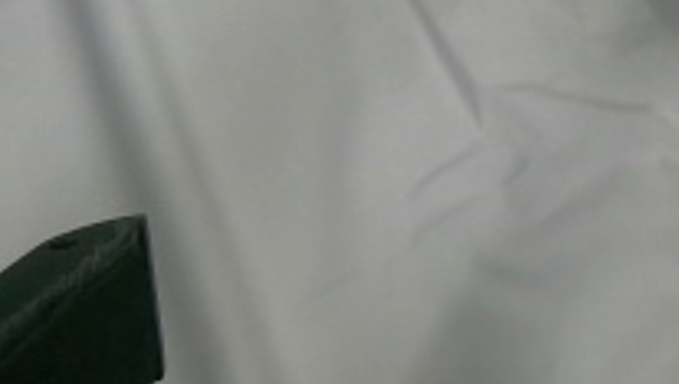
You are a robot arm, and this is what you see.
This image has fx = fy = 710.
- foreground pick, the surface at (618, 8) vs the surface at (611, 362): The surface at (611, 362)
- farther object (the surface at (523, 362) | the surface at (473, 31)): The surface at (473, 31)
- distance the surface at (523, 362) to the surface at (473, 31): 10.4 cm
